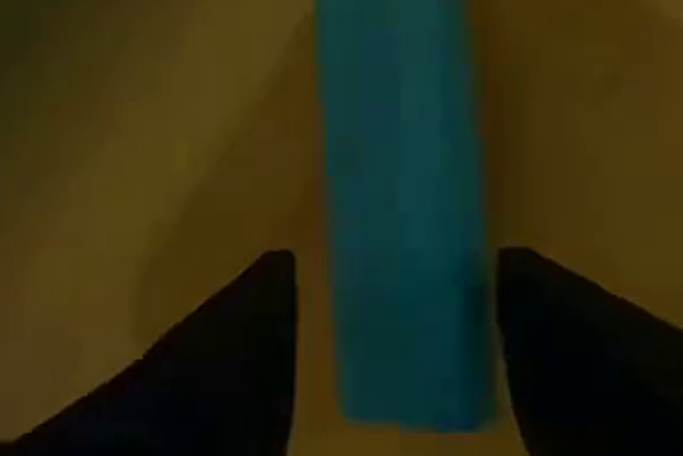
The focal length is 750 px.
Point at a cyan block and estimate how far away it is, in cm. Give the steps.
Location: (401, 171)
Edges: (327, 186), (480, 175)
Apparent span = sqrt((480 - 327)^2 + (186 - 175)^2) = 153 px
Real span ≈ 2.5 cm
Depth = focal length * real span / apparent span = 750 * 2.5 / 153 = 12.3 cm
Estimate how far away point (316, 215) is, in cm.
13.5
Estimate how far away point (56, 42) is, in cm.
15.2
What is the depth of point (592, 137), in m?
0.122
